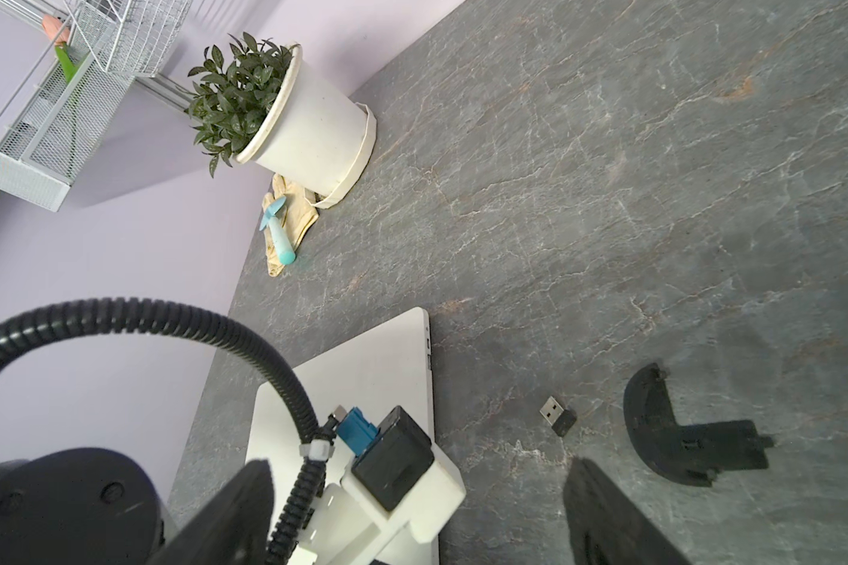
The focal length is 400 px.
measured fingertip distance to the wireless mouse receiver seen at column 558, row 414 ... 18 cm
